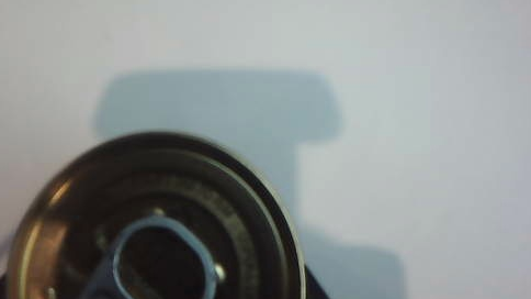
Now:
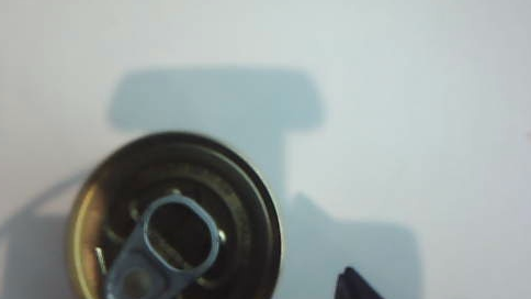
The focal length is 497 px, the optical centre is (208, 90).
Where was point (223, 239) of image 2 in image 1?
[221, 276]
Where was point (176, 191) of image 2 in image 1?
[158, 212]
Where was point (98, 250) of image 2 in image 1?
[50, 291]
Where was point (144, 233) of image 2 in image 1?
[113, 268]
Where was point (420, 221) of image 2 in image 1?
[465, 252]
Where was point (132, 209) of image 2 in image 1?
[98, 235]
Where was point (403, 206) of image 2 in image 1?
[443, 233]
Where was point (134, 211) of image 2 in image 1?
[101, 238]
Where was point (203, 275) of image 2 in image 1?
out of view
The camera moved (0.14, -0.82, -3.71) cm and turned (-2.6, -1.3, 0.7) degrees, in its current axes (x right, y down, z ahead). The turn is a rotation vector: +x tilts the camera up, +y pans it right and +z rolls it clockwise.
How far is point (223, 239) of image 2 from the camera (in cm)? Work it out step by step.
Same point in image 1: (221, 276)
Lens distortion: small
With the camera's turn undone = (221, 276) rotated by (2.6, 1.3, -0.7) degrees = (234, 251)
Parallax in y = 251 - 239 = 12 px
Pixels from centre = 251 - 90 = 161 px
Depth = (focal length * move down - pixels from centre * move ahead) / parallax = (497 * (-0.82) - 161 * (-3.71)) / 12 = (-407.54 - (-597.31)) / 12 = 189.77 / 12 = 15.8 cm
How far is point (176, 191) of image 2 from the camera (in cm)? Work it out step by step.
Same point in image 1: (158, 212)
Lens distortion: small
With the camera's turn undone = (158, 212) rotated by (2.6, 1.3, -0.7) degrees = (171, 189)
Parallax in x = 171 - 176 = -5 px, too small to triangulate
Depth by eye ≈ 15.6 cm
